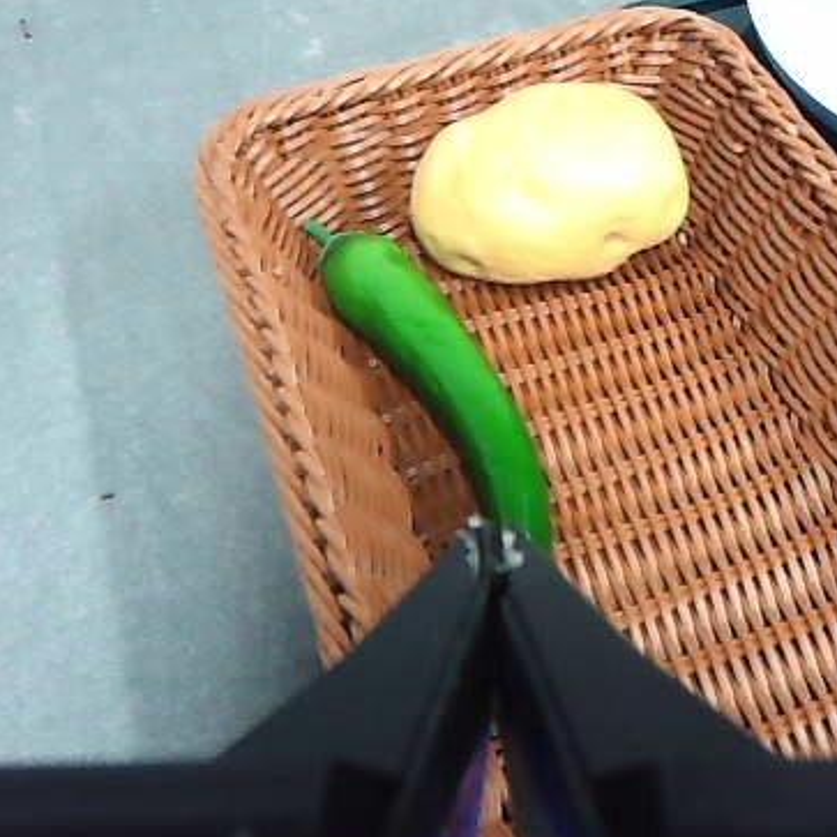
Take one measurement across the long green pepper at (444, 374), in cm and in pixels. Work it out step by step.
True size ≈ 2.5 cm
Edge pixels: (418, 394), (481, 347)
Size in the image = √((481 - 418)² + (394 - 347)²) = 79 px
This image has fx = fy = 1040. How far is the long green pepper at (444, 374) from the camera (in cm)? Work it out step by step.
Distance = focal length · true size / size in the image = 1040 · 2.5 / 79 = 32.9 cm
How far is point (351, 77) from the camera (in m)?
0.366
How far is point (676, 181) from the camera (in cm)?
33.8
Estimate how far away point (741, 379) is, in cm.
35.2
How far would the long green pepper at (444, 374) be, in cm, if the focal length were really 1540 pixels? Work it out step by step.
Distance = focal length · true size / size in the image = 1540 · 2.5 / 79 = 48.7 cm
